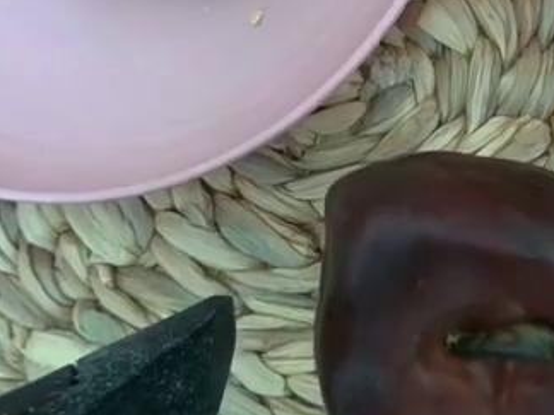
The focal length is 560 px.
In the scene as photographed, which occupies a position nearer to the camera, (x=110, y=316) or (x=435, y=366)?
(x=435, y=366)

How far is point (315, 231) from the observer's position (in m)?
0.164

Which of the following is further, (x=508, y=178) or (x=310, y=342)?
(x=310, y=342)

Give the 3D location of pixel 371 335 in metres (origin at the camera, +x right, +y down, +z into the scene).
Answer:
(0.015, 0.020, 0.085)

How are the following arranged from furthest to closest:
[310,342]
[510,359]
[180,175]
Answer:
[310,342] > [180,175] > [510,359]

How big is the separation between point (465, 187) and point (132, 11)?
0.390 feet

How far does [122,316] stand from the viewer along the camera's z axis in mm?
178

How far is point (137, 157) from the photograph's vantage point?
0.488 ft

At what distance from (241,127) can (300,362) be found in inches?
2.79

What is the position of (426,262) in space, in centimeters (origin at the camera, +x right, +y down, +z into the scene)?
(2.3, 0.8, 8.3)

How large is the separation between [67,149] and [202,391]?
8.8 cm

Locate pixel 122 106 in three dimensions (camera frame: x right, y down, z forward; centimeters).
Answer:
(-4.1, -2.8, 16.3)

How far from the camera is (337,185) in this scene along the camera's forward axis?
10.6 centimetres

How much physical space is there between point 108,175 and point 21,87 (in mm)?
46

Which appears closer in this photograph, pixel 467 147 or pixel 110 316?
pixel 467 147

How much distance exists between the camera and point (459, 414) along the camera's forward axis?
8.3 cm

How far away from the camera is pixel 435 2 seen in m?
0.152

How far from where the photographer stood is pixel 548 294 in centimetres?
7.9

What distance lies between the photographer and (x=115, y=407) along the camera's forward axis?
0.238ft

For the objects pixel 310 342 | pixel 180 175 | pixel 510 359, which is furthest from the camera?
pixel 310 342

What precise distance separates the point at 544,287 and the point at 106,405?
0.206 ft

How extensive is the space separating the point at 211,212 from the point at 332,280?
8.7 cm

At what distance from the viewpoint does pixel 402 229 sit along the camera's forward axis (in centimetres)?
8.5
